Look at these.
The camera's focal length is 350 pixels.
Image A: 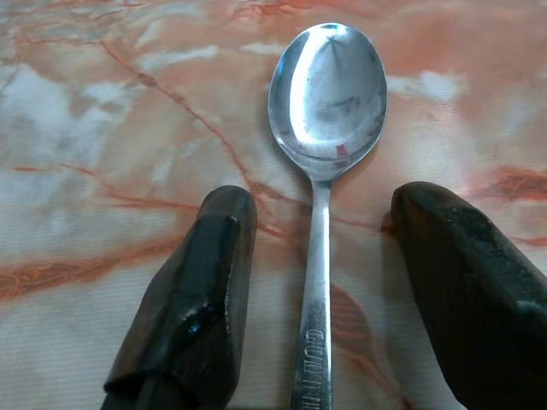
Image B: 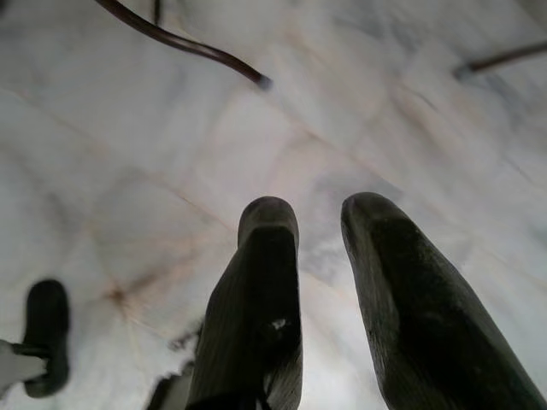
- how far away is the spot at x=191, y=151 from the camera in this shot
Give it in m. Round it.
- 0.68 m
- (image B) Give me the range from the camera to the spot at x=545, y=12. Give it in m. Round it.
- 0.88 m
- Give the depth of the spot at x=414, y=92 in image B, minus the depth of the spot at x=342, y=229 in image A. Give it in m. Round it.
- 0.69 m
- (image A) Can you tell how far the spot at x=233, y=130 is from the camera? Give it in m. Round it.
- 0.13 m
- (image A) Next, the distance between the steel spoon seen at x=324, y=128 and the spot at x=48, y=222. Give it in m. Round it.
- 0.10 m
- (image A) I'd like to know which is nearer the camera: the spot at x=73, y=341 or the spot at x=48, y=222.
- The spot at x=73, y=341
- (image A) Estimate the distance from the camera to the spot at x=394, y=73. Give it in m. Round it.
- 0.14 m
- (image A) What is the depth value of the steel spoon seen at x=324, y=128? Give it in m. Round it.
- 0.12 m
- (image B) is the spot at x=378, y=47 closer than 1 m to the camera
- Yes
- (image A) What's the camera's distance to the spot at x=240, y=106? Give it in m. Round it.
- 0.14 m
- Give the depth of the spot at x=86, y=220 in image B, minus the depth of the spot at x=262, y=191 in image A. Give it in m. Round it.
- 0.52 m
